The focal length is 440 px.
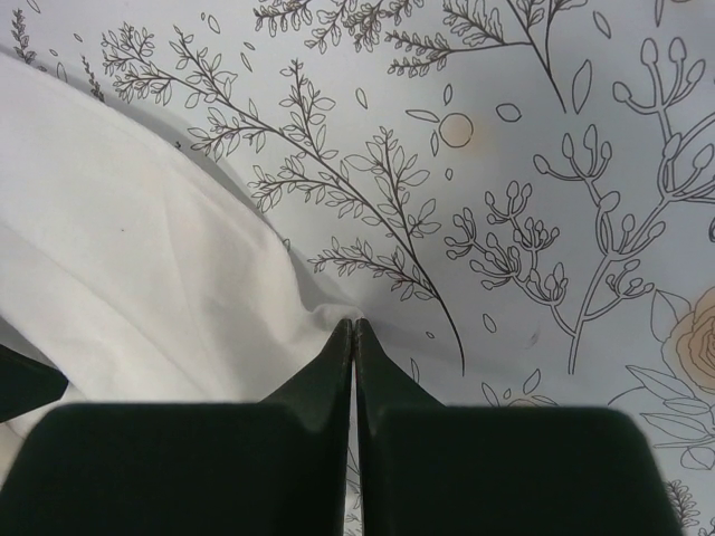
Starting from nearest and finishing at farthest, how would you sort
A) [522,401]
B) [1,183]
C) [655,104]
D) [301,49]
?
[655,104] < [301,49] < [522,401] < [1,183]

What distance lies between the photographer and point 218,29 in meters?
0.13

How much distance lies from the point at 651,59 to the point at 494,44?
1.38 inches

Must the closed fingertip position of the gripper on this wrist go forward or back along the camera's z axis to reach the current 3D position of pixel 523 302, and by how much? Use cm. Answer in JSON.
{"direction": "back", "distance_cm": 1.9}

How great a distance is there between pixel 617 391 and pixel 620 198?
0.06 m

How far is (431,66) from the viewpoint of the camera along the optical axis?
0.11 meters

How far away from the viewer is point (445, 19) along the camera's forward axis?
10.8cm

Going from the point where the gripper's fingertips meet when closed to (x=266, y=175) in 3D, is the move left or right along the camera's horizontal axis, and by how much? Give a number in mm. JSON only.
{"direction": "left", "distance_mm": 28}

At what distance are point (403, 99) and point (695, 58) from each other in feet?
0.22

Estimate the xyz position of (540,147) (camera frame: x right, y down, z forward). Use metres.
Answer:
(0.047, -0.032, 0.113)

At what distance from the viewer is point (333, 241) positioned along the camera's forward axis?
5.64 inches

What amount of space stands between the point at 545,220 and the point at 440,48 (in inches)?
2.09

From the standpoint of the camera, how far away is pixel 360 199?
0.14 m

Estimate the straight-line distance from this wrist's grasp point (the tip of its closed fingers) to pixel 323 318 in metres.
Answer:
0.01

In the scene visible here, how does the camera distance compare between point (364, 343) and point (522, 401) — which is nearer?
point (364, 343)

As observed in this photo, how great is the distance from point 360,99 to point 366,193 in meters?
0.03

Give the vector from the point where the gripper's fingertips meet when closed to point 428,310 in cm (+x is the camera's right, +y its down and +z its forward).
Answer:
(2.4, -0.7, -0.7)

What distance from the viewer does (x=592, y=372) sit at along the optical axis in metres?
0.13

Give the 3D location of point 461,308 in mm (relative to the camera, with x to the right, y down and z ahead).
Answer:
(33, 11, 137)

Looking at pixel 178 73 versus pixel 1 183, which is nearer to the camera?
pixel 178 73

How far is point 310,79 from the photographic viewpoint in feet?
0.41

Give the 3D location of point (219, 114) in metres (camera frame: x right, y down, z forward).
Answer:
(-0.044, -0.050, 0.139)

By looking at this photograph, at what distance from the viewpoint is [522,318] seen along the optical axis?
13.2 centimetres

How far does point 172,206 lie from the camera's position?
0.507 ft

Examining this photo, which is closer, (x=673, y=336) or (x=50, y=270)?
(x=673, y=336)

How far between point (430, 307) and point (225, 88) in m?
0.09

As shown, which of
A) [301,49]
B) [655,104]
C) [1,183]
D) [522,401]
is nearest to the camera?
[655,104]
